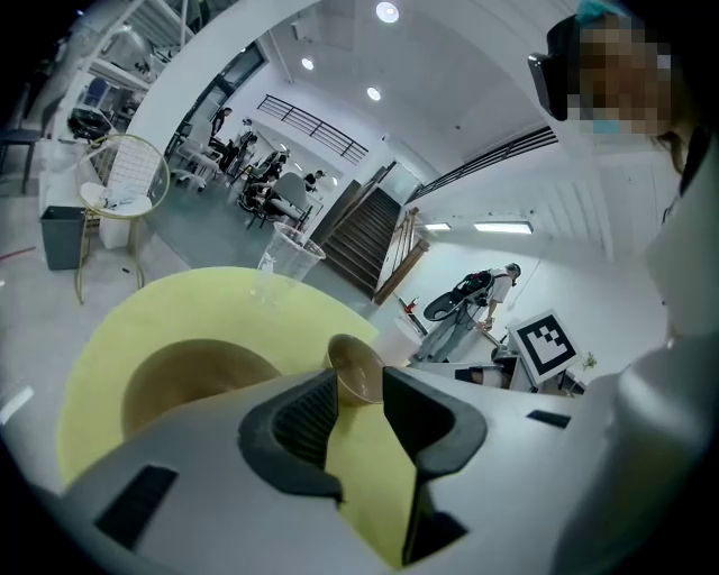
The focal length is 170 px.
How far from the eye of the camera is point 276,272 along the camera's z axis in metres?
0.240

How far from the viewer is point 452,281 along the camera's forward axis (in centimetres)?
320.1

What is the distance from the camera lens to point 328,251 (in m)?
2.748

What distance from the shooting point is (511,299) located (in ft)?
6.101

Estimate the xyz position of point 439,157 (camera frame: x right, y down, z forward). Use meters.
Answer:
(2.919, -4.649, 4.936)

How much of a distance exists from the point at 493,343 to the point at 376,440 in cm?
195.2

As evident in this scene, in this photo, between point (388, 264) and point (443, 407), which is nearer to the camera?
point (443, 407)

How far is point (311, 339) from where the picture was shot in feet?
0.910

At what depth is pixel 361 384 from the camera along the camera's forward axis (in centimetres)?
24.4

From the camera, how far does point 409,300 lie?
417.4 centimetres

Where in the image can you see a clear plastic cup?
[290, 256]

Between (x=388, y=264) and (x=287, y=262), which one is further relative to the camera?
(x=388, y=264)

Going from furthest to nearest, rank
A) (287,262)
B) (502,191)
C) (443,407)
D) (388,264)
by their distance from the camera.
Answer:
(388,264) → (502,191) → (287,262) → (443,407)

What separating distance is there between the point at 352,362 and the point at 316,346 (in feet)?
0.213

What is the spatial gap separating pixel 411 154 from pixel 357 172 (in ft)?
16.787

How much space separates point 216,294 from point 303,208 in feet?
5.653

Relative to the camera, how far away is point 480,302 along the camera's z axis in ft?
5.029

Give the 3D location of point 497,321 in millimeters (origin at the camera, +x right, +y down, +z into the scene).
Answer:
(1846, 474, 1886)
